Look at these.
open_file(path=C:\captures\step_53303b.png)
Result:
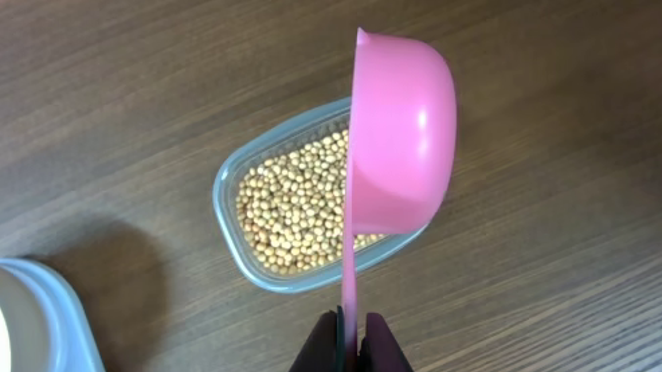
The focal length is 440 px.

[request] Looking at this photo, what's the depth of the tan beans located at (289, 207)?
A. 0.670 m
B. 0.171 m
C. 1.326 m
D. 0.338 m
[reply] D.
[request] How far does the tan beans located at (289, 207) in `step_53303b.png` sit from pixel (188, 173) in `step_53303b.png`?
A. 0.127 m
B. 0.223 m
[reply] A.
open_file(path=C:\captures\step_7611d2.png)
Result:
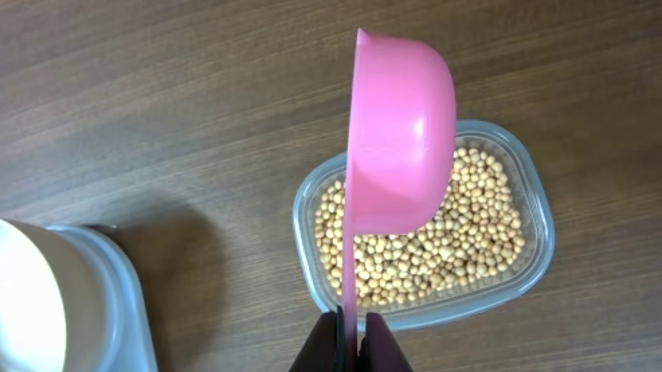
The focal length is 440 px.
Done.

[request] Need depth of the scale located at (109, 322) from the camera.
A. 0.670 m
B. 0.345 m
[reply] B.
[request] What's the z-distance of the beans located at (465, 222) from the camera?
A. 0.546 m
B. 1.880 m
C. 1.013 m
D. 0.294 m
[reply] D.
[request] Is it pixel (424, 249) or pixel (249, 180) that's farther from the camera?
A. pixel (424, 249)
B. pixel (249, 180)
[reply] B.
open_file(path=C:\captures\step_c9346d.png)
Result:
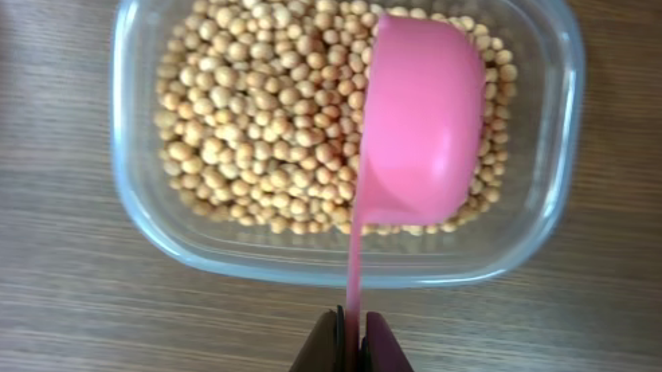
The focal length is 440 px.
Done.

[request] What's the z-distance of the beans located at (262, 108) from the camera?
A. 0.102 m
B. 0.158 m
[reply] B.
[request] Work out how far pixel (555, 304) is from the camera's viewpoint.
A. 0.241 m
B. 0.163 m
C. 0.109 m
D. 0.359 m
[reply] A.
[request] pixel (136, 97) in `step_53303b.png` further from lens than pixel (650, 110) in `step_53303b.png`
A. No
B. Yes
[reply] B.
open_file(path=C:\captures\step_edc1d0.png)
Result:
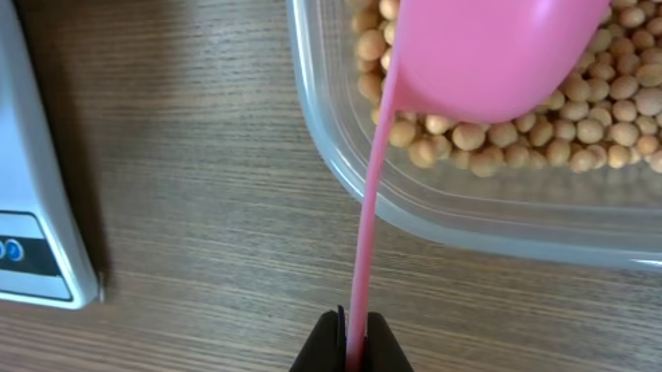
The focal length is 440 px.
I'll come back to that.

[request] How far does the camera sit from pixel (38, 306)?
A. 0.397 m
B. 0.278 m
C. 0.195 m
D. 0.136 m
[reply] B.
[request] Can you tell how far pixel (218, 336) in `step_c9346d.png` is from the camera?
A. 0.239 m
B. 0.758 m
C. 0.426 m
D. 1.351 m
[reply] A.
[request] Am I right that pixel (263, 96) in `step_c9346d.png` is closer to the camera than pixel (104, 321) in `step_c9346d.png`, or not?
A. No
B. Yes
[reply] B.
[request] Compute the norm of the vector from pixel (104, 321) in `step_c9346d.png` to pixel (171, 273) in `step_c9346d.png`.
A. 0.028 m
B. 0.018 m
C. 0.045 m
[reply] C.
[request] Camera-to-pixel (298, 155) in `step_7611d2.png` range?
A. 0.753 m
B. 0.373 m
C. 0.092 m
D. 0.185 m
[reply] B.
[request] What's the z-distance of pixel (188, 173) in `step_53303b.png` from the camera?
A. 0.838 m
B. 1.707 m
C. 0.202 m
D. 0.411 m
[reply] D.
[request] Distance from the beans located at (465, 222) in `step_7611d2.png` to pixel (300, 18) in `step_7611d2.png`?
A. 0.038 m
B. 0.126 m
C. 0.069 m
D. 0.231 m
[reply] D.
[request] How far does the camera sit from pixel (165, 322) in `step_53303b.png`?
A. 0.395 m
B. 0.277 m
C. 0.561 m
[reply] A.
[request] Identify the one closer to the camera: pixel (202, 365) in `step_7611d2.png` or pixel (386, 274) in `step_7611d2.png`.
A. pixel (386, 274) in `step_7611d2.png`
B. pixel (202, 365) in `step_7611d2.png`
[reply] A.
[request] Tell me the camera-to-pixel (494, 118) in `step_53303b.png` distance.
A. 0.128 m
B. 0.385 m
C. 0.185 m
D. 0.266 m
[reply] B.
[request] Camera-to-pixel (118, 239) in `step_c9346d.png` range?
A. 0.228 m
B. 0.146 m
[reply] A.
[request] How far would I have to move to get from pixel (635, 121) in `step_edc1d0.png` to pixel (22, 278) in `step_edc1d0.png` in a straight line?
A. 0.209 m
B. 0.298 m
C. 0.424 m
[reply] B.
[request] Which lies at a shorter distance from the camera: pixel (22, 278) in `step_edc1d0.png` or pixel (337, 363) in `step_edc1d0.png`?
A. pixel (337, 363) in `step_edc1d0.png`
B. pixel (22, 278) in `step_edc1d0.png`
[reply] A.
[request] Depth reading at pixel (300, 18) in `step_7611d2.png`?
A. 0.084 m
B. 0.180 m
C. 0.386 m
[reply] C.
